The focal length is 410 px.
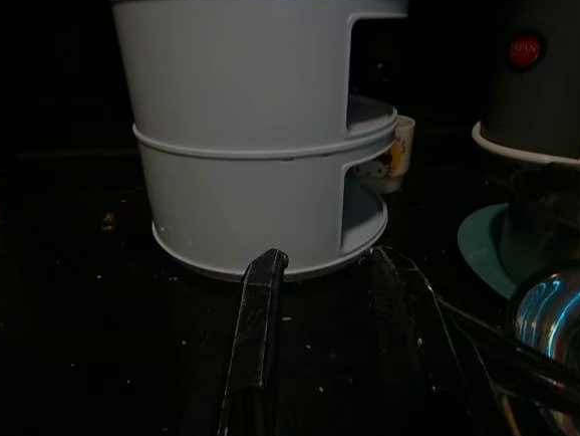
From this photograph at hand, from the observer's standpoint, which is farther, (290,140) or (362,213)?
(362,213)

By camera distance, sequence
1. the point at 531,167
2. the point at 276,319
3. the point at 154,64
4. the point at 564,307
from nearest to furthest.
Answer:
1. the point at 276,319
2. the point at 564,307
3. the point at 154,64
4. the point at 531,167

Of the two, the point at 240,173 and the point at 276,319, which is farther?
the point at 240,173

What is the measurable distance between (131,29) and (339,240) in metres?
0.21

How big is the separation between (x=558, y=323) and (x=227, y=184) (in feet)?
0.71

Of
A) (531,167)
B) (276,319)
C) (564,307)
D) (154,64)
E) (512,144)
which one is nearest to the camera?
(276,319)

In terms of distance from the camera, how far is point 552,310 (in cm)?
19.6

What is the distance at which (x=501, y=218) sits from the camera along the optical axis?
15.60 inches

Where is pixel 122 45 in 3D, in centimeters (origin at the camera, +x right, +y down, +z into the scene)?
(-12.1, -12.5, 29.5)

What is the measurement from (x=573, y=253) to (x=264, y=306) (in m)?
0.27

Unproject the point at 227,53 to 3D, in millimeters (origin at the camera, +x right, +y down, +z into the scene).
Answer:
(-40, -104, 255)

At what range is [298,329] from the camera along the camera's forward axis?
288 millimetres

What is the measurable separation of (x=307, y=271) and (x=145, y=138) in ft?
0.54

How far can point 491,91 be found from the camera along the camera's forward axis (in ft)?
1.62

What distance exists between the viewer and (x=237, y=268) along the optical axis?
32.9 centimetres

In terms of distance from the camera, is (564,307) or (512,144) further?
(512,144)

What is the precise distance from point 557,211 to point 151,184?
0.35 meters

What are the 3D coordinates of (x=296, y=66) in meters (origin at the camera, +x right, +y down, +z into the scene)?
(0.004, -0.097, 0.260)

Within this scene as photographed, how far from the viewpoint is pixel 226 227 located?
31.3 centimetres

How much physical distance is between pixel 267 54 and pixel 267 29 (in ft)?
0.05

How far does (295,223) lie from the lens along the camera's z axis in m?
0.31

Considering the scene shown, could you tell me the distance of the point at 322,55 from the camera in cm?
26.0

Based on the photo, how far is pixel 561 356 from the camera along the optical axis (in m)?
0.18
